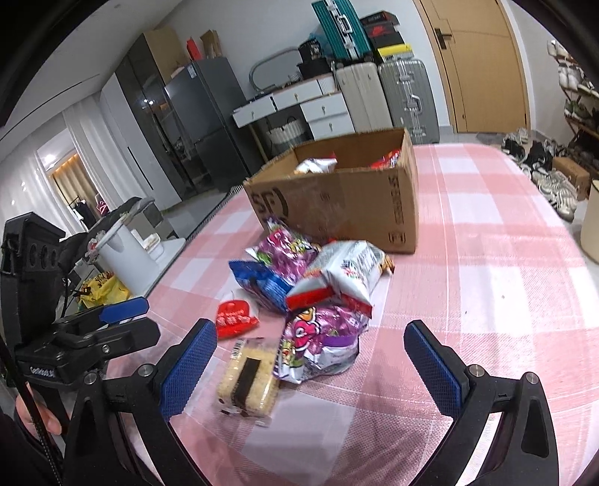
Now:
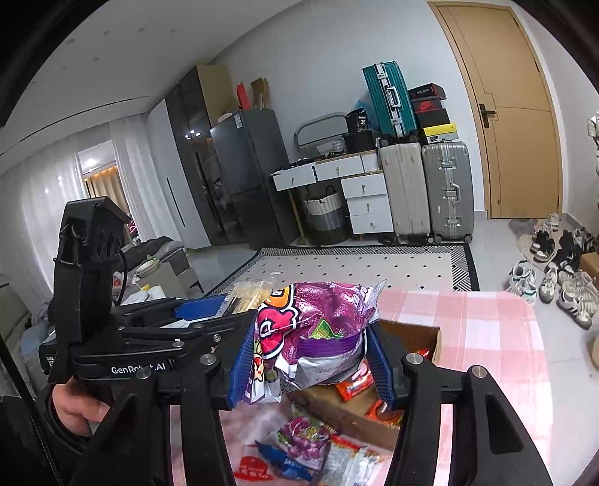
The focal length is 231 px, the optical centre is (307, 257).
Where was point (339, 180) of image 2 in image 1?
[298, 105]
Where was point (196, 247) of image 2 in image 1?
[167, 207]
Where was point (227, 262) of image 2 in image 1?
[199, 211]
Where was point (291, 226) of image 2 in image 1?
[258, 160]
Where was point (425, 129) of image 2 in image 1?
[379, 50]
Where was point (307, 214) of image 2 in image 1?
[271, 145]
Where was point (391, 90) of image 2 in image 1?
[341, 18]
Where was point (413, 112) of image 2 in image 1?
[365, 36]
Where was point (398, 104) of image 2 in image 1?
[349, 30]
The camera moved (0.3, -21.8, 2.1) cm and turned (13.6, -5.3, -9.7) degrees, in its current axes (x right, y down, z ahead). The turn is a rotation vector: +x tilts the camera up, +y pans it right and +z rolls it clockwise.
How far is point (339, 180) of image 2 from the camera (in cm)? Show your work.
Same point in image 1: (298, 105)
Lens distortion: too large to triangulate
Depth ≈ 242.8 cm
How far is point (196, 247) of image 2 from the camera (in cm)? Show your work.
Same point in image 1: (167, 207)
Lens distortion: too large to triangulate
Depth ≈ 366.7 cm
